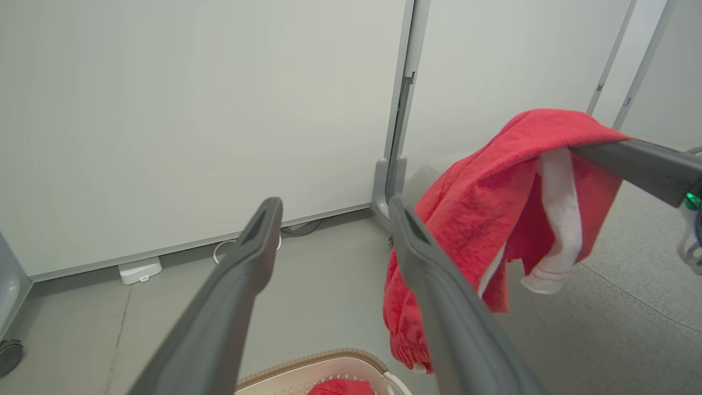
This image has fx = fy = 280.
### Estimate depth: the clothing near (483, 182). (Unit: centimetres) Leave out the unit.
14.8

### Report the depth difference of the surface at (511, 31) with respect to the surface at (157, 40). (Unit: centimetres) Leave out the unit.
38.2

### which is deeper the surface at (348, 38) or the surface at (359, 154)
surface at (359, 154)

### distance from camera to the surface at (66, 130)? (Unit: centimetres) Leave out the unit.
50.6

### Let me know the depth of the surface at (629, 308). (Unit: centimetres) Leave out the unit.
32.6

### Using depth, how far is the surface at (157, 40) from the clothing near (483, 182)? (Unit: centimetres) Leave out the unit.
64.0

### Range to the surface at (99, 139)? (Unit: centimetres) Leave out the unit.
53.9

